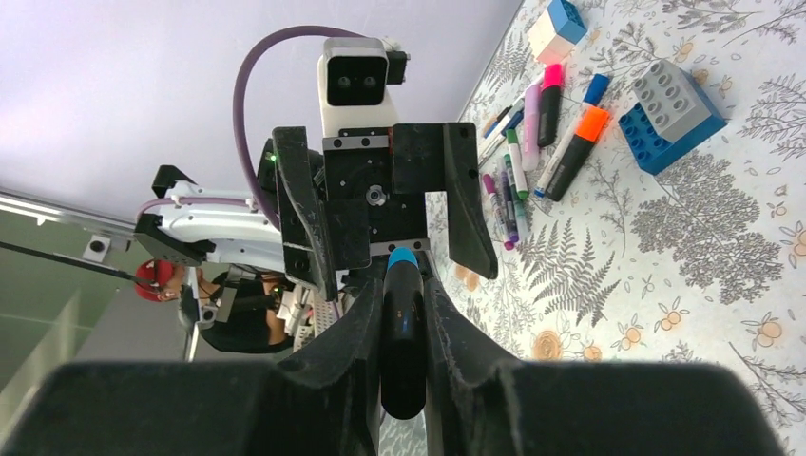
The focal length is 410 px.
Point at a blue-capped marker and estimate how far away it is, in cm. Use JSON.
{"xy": [600, 81], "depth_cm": 43.5}
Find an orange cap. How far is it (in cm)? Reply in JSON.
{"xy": [594, 121], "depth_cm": 42.3}
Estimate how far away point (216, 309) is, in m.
1.031
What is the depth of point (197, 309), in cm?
86.2
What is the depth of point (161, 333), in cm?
213.1
